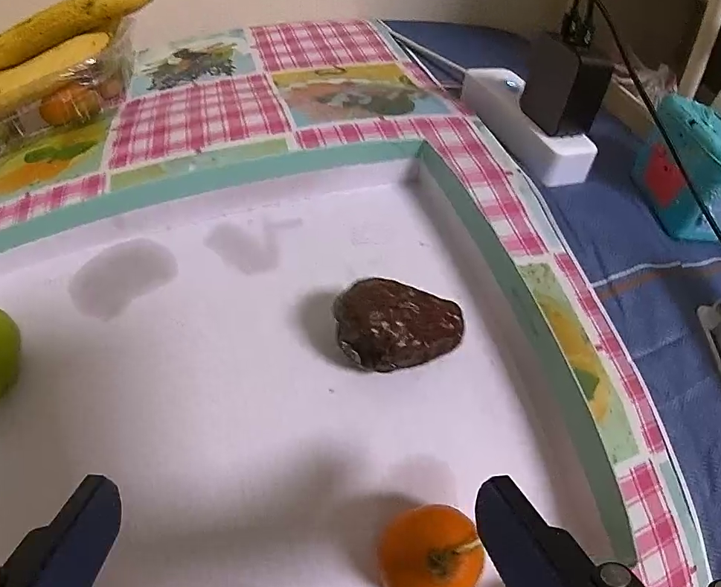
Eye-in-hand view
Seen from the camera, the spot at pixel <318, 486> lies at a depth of 15.9 cm.
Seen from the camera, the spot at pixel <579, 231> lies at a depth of 25.9 cm.
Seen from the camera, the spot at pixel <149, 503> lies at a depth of 14.7 cm.
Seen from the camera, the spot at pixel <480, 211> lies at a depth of 21.3 cm.
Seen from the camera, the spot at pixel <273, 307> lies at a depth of 20.5 cm.
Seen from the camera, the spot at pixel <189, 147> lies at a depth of 27.1 cm.
